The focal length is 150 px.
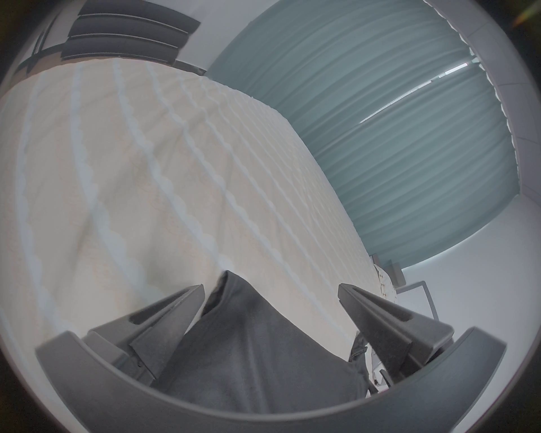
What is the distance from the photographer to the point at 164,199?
13.1cm

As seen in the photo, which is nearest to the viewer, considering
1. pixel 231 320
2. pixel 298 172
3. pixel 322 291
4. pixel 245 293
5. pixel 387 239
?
pixel 231 320

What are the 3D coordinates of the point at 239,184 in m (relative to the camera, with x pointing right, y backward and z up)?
(-0.050, -0.236, 0.052)

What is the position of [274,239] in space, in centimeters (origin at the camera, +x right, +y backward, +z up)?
(0.8, -24.0, -3.9)

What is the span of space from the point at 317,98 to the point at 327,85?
0.498 ft

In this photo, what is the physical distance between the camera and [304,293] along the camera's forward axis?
235 mm

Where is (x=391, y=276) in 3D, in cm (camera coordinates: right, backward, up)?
(137.8, -128.0, -68.1)

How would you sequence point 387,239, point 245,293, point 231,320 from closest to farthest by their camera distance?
1. point 231,320
2. point 245,293
3. point 387,239

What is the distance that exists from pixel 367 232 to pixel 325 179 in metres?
0.870

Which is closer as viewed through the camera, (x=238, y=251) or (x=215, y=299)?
(x=215, y=299)

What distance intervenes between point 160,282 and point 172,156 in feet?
0.477

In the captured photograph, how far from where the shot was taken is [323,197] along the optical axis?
65.4 cm

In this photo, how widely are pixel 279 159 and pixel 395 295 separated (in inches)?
60.25

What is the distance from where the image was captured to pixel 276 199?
30.3 centimetres

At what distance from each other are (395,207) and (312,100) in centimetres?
126.0

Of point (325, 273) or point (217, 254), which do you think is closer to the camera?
point (217, 254)

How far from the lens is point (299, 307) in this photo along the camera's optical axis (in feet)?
0.686

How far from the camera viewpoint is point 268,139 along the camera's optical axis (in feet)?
1.457

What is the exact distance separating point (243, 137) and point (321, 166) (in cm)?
114.6

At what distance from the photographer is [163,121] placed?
0.527 feet

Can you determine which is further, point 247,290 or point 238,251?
point 238,251

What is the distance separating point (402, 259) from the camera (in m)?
1.333

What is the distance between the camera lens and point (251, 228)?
0.212 meters
